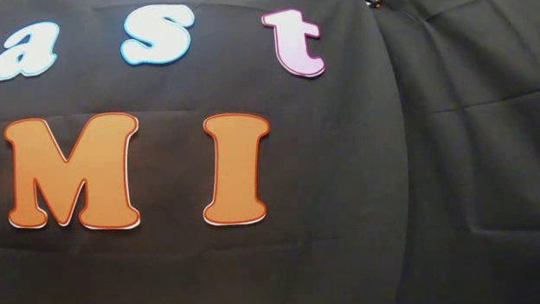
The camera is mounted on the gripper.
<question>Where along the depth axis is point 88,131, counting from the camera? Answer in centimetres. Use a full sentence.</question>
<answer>In this image, the depth of point 88,131 is roughly 58.4 cm.</answer>
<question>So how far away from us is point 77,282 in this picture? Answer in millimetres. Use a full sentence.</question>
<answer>The camera is separated from point 77,282 by 537 mm.</answer>
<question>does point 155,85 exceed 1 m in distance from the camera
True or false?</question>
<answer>false</answer>
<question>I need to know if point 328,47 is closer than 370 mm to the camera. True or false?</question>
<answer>false</answer>
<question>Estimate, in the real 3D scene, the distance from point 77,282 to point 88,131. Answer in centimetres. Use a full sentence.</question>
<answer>Measured point to point, point 77,282 and point 88,131 are 47.4 cm apart.</answer>
